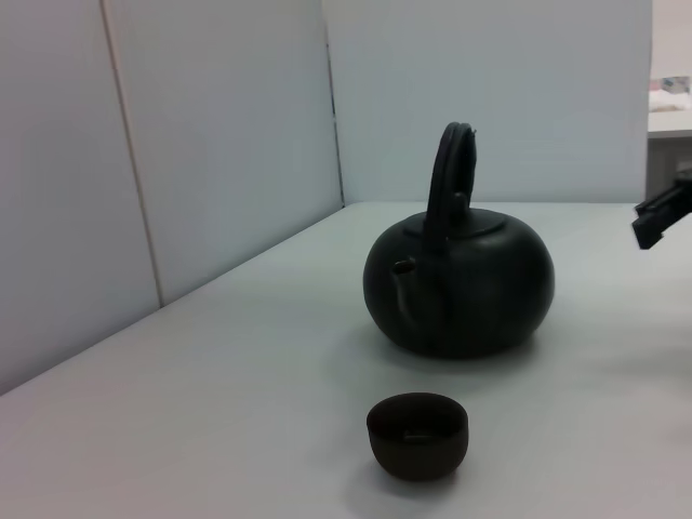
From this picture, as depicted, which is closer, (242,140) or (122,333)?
(122,333)

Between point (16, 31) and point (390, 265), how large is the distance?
0.311 metres

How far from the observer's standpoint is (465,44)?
2.733 ft

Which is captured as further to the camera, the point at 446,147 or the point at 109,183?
the point at 109,183

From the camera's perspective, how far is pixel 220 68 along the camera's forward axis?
68.5cm

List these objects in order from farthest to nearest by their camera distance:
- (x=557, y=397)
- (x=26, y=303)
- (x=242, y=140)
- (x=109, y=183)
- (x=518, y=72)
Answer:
(x=518, y=72), (x=242, y=140), (x=109, y=183), (x=26, y=303), (x=557, y=397)

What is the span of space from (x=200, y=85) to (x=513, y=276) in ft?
1.271

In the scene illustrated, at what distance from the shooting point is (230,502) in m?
0.333

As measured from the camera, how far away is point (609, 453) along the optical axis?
0.338 m

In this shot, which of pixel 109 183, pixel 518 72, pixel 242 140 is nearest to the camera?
pixel 109 183

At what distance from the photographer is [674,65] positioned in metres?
2.581

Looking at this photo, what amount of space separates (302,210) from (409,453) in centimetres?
58.3

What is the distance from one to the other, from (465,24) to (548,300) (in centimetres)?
49.4

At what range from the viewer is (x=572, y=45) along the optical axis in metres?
0.785

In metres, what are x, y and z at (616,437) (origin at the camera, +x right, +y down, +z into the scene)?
(0.147, 0.093, 0.351)

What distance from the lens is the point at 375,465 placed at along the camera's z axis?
34.9 cm

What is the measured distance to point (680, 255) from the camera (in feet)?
1.994

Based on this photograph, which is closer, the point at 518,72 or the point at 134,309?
the point at 134,309

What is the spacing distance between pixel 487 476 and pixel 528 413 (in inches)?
2.54

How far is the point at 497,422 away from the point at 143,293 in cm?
35.5

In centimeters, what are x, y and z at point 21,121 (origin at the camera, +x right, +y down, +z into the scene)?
(-22.8, -10.1, 47.7)

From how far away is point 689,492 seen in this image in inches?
11.96

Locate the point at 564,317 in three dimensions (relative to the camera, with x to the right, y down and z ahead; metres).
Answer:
(0.172, 0.042, 0.504)
